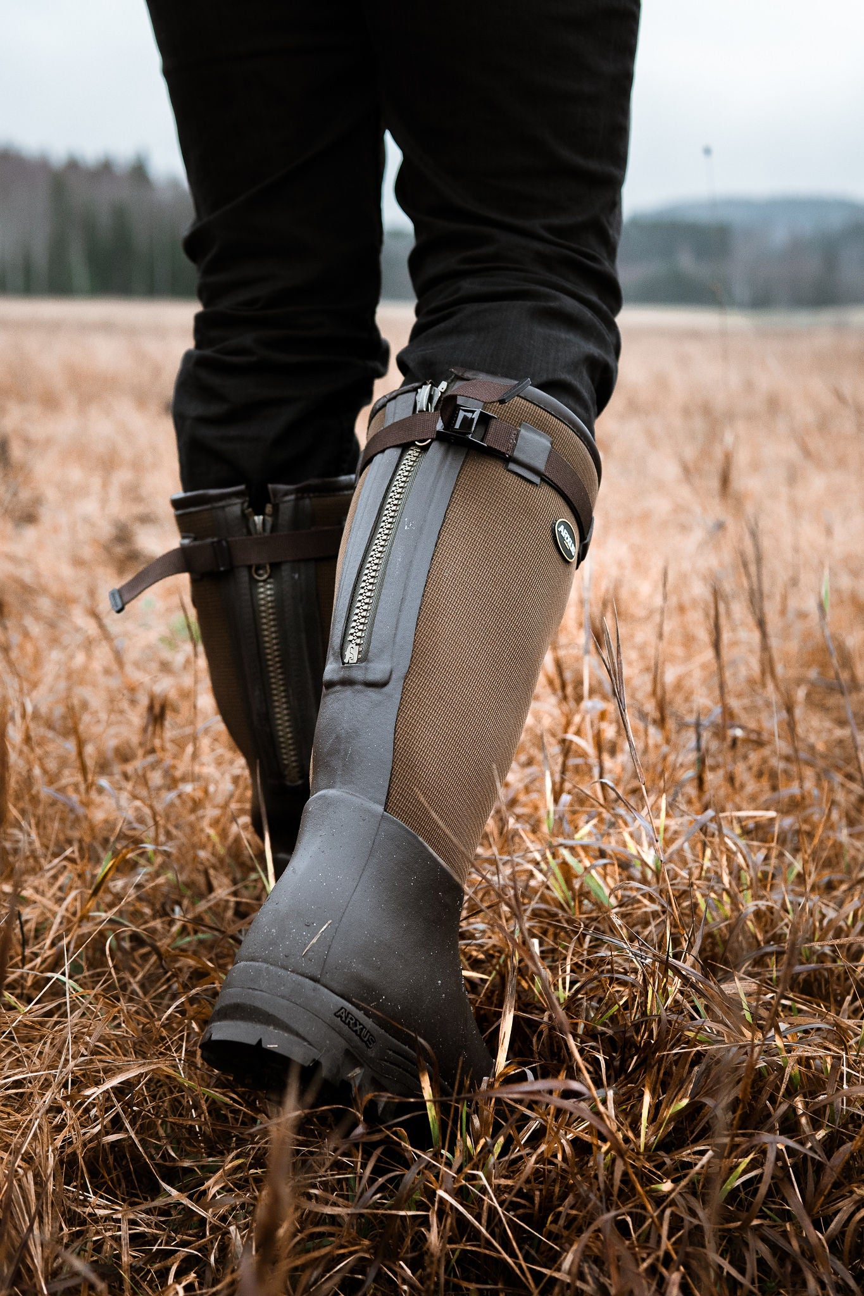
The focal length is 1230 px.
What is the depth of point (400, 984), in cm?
66.4
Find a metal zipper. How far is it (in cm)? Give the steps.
Location: (383, 541)
Opposite edges: (347, 665), (430, 385)
Span in pixels = √((430 − 347)² + (665 − 385)²) = 292 px
True span ≈ 17.5 cm
Distance = focal length × true span ÷ span in pixels = 1230 × 17.5 ÷ 292 = 73.7 cm
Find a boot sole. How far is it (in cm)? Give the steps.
Location: (302, 1034)
Opposite edges: (214, 1009), (416, 1071)
Span in pixels = √((416 − 214)² + (1071 − 1009)²) = 211 px
True span ≈ 10.9 cm
Distance = focal length × true span ÷ span in pixels = 1230 × 10.9 ÷ 211 = 63.5 cm
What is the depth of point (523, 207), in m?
0.770
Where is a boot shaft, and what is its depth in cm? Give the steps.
Location: (268, 634)
Opposite edges: (271, 486), (279, 844)
Span in pixels = √((279 − 271)² + (844 − 486)²) = 358 px
True span ≈ 26.6 cm
Distance = focal length × true span ÷ span in pixels = 1230 × 26.6 ÷ 358 = 91.4 cm
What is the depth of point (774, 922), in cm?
87.1
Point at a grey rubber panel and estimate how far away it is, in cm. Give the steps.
Location: (393, 629)
Opposite edges: (344, 787), (434, 442)
Span in pixels = √((434 − 344)² + (787 − 442)²) = 357 px
True span ≈ 20.7 cm
Distance = focal length × true span ÷ span in pixels = 1230 × 20.7 ÷ 357 = 71.3 cm
